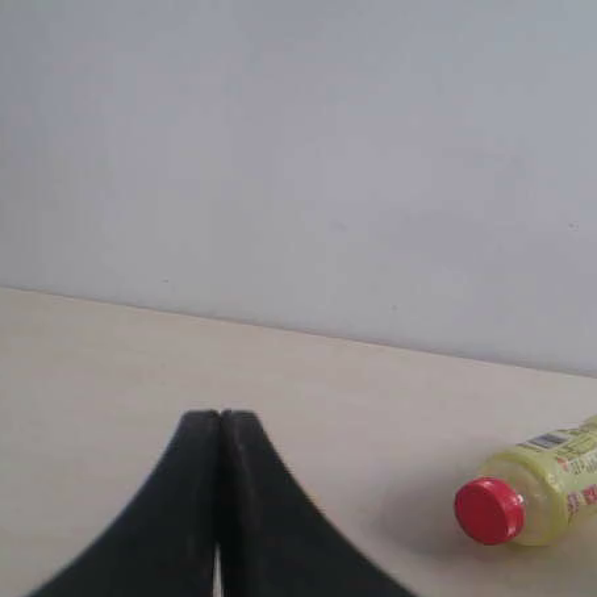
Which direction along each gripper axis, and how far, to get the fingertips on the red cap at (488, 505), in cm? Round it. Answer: Go 17 centimeters to the right, 21 centimeters down and 25 centimeters forward.
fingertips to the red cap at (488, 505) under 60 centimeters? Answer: yes
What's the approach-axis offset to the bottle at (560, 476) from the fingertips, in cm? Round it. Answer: 26 centimeters more.
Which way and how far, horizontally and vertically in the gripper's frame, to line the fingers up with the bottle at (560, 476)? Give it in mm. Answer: The sideways and vertical offset from the gripper's axis to the bottle at (560, 476) is 227 millimeters to the right and 200 millimeters down.
